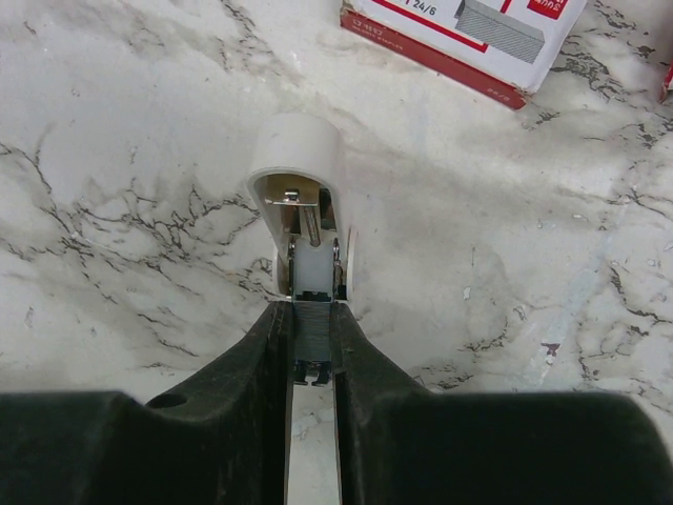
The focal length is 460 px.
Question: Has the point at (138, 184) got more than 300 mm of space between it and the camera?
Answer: No

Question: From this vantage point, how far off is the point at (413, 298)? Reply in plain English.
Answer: The point at (413, 298) sits about 174 mm away.

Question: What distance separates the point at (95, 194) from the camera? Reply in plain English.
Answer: That's 179 mm.

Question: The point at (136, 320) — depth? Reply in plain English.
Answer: The point at (136, 320) sits about 187 mm away.

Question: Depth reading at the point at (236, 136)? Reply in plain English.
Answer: Around 170 mm.

